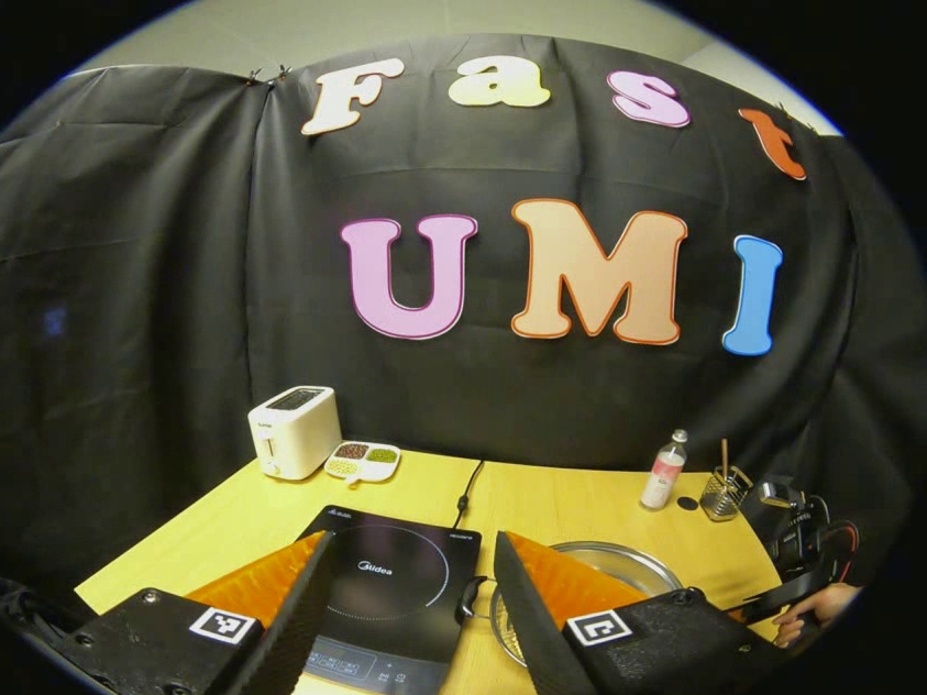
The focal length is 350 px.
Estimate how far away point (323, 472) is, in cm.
70.2
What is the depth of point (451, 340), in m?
0.701
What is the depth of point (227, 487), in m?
0.606
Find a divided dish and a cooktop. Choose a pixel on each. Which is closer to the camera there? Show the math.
Divided dish: pixel (363, 461), depth ≈ 73.5 cm
Cooktop: pixel (390, 597), depth ≈ 34.5 cm
Comparison: 34.5 < 73.5
Closer: cooktop
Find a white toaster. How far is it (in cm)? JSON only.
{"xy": [294, 430], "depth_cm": 62.1}
